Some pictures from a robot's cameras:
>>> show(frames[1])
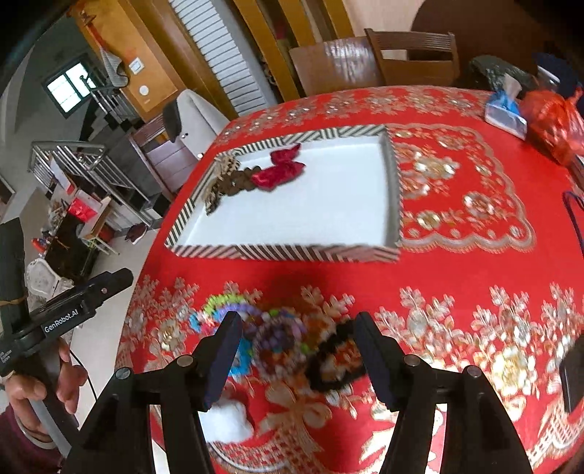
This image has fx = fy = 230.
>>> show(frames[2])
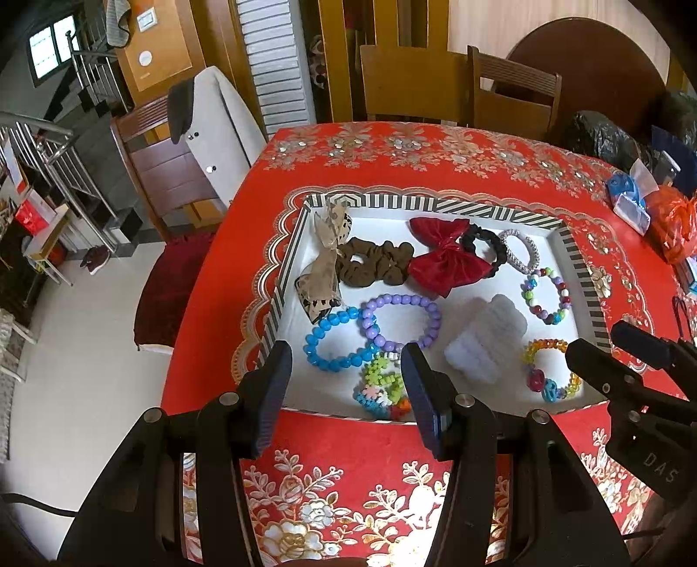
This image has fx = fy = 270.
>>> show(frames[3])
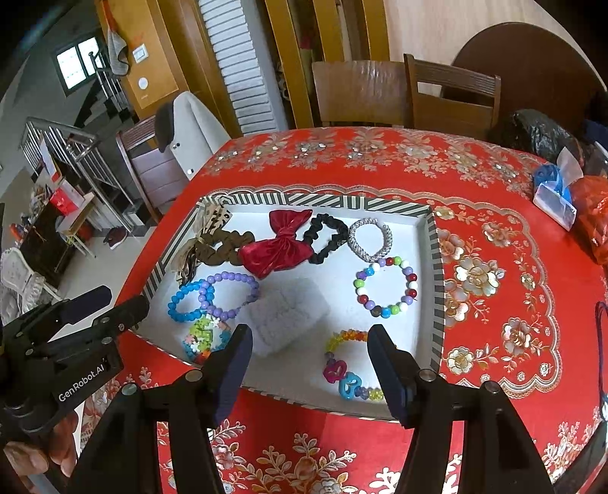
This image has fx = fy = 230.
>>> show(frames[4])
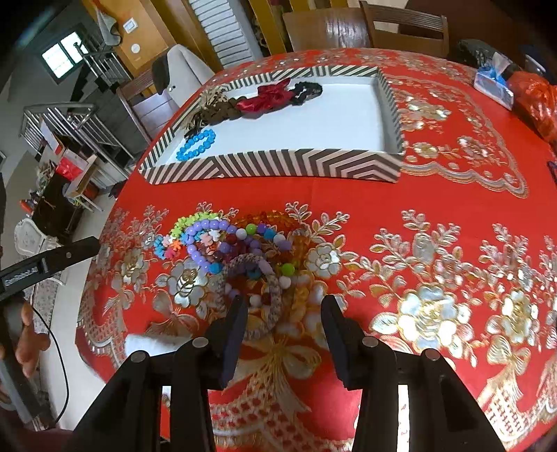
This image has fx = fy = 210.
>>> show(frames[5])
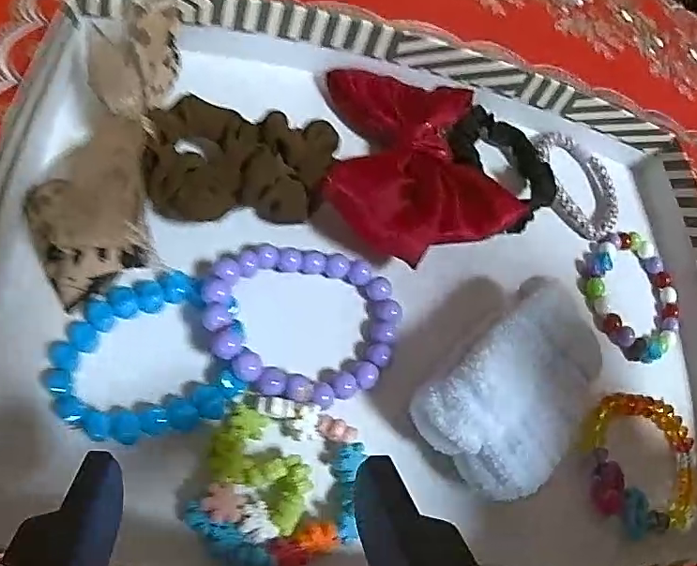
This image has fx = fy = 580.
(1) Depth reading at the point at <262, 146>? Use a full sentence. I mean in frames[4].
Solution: The camera sees the point at <262, 146> at a depth of 23.5 centimetres.
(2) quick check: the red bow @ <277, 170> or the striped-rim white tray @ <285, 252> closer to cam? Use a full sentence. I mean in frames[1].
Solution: Of the two, the red bow @ <277, 170> and the striped-rim white tray @ <285, 252>, the one nearest the camera is the striped-rim white tray.
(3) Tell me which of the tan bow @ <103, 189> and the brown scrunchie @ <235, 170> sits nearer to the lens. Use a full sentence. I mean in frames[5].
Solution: Looking at the tan bow @ <103, 189> and the brown scrunchie @ <235, 170>, the camera sits closer to the tan bow.
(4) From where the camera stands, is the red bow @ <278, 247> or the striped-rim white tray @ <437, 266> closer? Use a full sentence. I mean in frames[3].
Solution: In the comparison between the red bow @ <278, 247> and the striped-rim white tray @ <437, 266>, the closer to the camera is the striped-rim white tray.
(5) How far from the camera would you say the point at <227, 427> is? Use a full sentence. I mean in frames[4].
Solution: Judging by eye, the point at <227, 427> is 12.2 centimetres from the camera.
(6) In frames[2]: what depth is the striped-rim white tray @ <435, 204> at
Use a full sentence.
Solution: In camera coordinates, the striped-rim white tray @ <435, 204> has a depth of 27.8 centimetres.
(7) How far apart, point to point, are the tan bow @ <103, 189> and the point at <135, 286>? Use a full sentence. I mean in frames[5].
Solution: Taking depth into account, the tan bow @ <103, 189> and the point at <135, 286> are 3.7 centimetres apart.
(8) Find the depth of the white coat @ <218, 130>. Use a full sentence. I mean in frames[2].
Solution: The camera's distance to the white coat @ <218, 130> comes out to 59.8 centimetres.
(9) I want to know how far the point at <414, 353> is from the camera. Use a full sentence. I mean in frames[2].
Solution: The camera's distance to the point at <414, 353> comes out to 10.6 centimetres.
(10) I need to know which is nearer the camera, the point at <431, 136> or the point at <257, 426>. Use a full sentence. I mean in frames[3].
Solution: Measured from the camera, the closer of the point at <431, 136> and the point at <257, 426> is the point at <257, 426>.
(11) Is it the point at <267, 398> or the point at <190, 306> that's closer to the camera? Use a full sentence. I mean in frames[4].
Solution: Of the point at <267, 398> and the point at <190, 306>, nearest the camera position is the point at <267, 398>.
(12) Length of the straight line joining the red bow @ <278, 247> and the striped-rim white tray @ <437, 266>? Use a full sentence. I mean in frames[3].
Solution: distance from the red bow @ <278, 247> to the striped-rim white tray @ <437, 266> is roughly 17.0 centimetres
